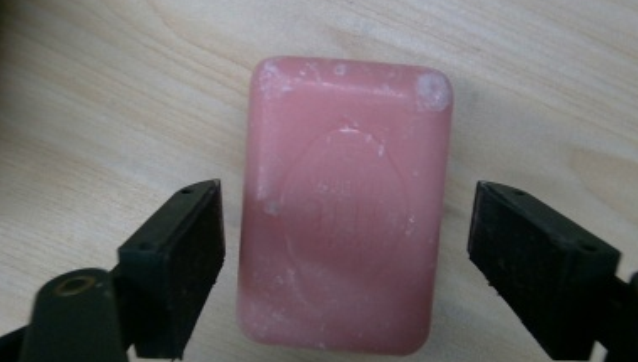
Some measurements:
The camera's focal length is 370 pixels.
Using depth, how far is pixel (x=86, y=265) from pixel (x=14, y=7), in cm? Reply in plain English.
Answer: The straight-line distance between pixel (x=86, y=265) and pixel (x=14, y=7) is 9 centimeters.
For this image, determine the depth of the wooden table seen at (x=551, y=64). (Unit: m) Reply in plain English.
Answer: The wooden table seen at (x=551, y=64) has a depth from the camera of 0.12 meters.
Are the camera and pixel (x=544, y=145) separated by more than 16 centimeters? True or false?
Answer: false
